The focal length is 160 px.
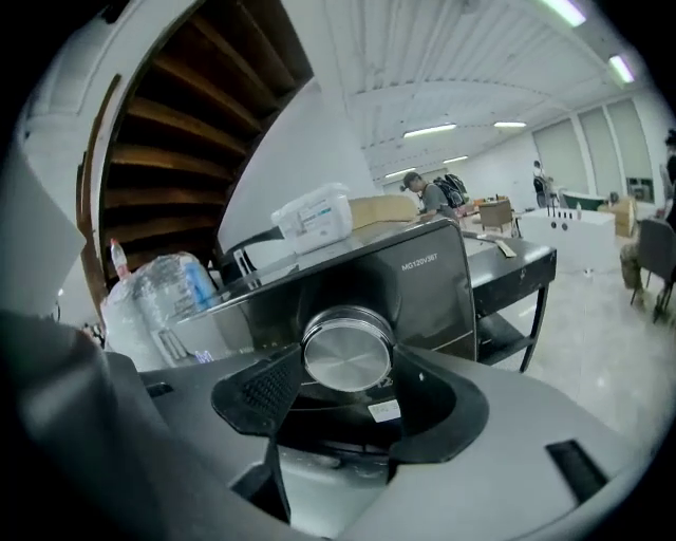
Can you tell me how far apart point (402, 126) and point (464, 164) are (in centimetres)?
332.5

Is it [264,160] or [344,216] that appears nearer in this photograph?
[344,216]

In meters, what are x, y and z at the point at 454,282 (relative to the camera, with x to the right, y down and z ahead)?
(0.076, 0.010, 0.097)

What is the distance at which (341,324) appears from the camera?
0.09 meters

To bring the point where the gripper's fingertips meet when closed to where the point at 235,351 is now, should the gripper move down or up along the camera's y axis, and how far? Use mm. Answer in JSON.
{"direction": "down", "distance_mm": 28}

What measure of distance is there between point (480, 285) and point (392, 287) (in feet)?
1.84

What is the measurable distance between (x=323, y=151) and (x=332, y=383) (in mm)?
1765

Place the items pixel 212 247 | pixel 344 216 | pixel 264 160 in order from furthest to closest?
1. pixel 212 247
2. pixel 264 160
3. pixel 344 216

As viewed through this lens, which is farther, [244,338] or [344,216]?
[344,216]

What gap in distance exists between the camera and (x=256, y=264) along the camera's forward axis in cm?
107.4

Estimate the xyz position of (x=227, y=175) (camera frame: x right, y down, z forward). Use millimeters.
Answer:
(-1148, -916, 1230)

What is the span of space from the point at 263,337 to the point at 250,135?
1892mm

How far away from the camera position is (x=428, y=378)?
0.181 feet

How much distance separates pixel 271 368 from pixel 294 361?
0.02 m

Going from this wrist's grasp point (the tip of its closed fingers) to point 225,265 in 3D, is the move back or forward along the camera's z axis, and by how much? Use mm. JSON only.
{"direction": "forward", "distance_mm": 953}

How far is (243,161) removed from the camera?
1.27 metres

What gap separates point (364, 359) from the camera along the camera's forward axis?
0.10 metres

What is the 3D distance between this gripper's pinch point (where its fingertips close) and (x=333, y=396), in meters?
0.07

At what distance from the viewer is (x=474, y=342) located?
0.10 metres

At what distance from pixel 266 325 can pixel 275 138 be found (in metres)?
1.85

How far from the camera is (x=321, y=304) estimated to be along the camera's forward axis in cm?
10.7

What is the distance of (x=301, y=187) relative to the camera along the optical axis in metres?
1.44

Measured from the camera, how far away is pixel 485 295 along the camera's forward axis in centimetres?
45.1

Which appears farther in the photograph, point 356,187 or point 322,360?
point 356,187

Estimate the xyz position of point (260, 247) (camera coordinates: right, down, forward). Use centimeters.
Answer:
(-60.5, -15.2, 106.7)

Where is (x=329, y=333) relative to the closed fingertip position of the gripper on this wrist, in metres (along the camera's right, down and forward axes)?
(-0.002, -0.013, -0.013)

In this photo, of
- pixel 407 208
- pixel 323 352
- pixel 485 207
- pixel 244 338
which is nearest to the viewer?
pixel 323 352
